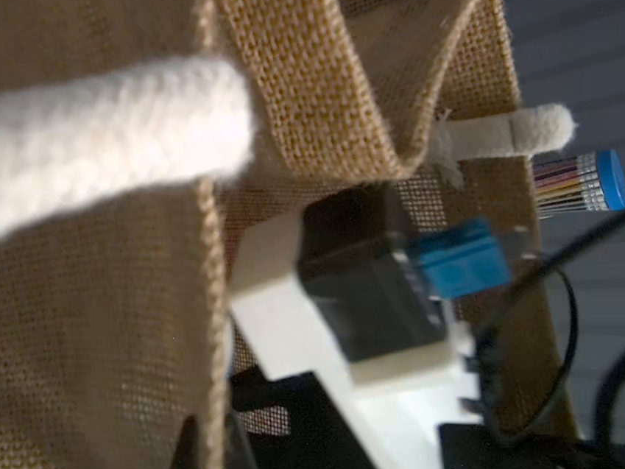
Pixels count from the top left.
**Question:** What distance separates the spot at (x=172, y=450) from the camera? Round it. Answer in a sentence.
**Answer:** That's 9 centimetres.

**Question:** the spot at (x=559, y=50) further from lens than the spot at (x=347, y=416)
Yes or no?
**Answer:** Yes.

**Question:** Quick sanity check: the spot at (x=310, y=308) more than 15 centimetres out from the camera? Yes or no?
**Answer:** No.

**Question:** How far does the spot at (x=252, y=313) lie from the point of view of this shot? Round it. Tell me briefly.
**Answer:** Roughly 10 centimetres.

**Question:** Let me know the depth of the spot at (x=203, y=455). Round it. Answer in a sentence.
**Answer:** The spot at (x=203, y=455) sits about 8 centimetres away.

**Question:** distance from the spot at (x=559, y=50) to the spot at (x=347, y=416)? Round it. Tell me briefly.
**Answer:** Just about 78 centimetres.

